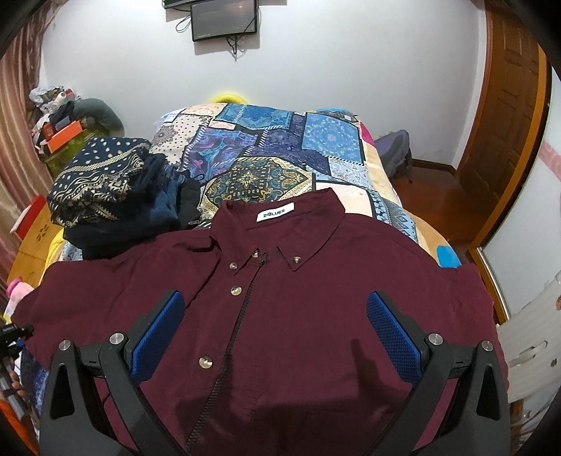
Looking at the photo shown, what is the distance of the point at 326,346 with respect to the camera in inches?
6.40

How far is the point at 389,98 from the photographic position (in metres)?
1.18

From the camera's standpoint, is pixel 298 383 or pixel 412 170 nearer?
pixel 298 383

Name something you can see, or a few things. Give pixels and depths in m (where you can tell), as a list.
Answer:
- patchwork bedspread [273,147]
- wooden door [508,122]
- maroon button-up shirt [315,315]: 0.192 m

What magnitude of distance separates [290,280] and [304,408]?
0.14 m

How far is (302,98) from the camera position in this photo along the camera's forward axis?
49.26 inches

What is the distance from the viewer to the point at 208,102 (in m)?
1.24

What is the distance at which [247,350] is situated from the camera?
0.578 feet

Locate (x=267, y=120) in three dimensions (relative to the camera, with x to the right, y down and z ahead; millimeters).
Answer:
(-23, -370, 651)

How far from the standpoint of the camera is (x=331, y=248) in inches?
10.31

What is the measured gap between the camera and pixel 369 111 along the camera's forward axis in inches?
50.70

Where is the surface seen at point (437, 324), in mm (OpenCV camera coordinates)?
(174, 99, 164)

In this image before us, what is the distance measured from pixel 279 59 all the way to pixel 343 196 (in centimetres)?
125.7

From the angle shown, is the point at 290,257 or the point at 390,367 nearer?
the point at 390,367

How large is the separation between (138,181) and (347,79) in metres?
1.44

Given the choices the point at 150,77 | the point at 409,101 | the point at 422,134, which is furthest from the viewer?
the point at 422,134

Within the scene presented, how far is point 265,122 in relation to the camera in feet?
2.11

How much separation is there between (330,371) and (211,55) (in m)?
1.55
